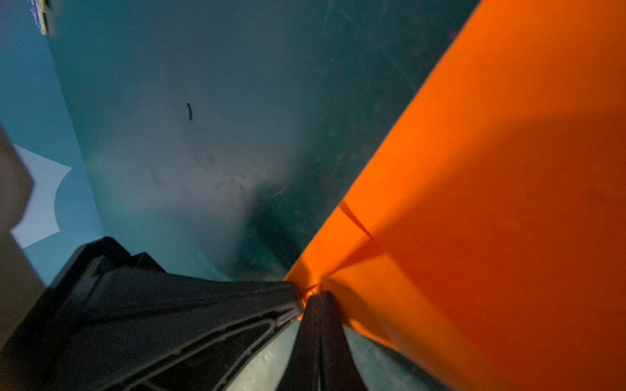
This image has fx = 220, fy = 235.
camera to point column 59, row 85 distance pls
0.401 metres.
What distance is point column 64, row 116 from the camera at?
0.416 metres.
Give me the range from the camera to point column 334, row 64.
0.071 metres.
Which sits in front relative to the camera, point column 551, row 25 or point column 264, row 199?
Point column 551, row 25.
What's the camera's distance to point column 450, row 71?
0.053 metres.
